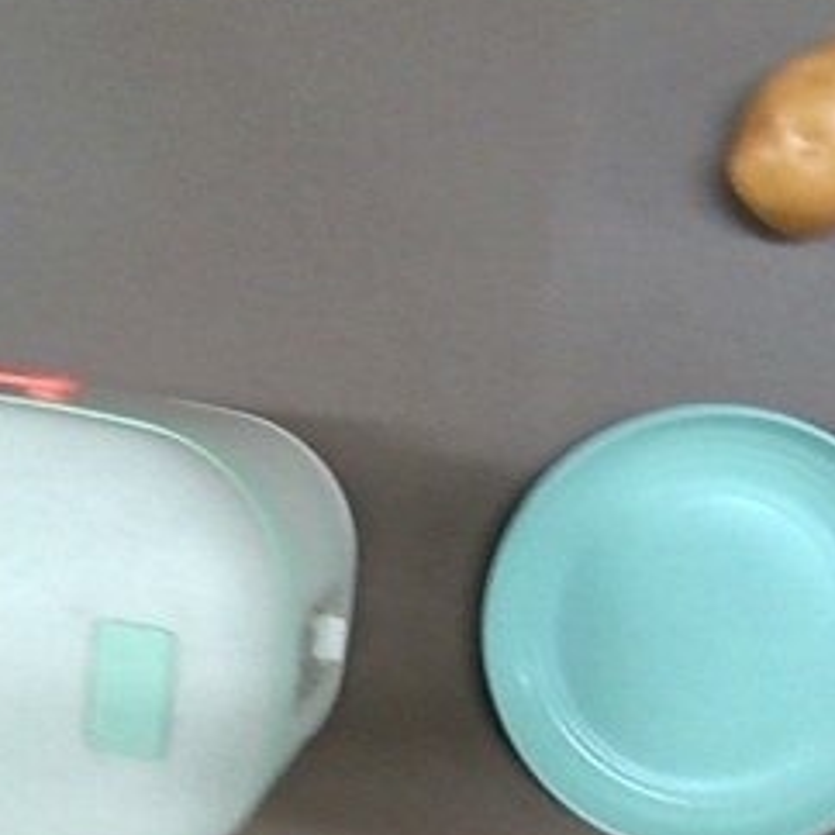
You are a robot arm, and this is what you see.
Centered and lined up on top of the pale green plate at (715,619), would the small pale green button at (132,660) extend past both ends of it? no
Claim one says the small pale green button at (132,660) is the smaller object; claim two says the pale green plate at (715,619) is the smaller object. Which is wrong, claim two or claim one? claim two
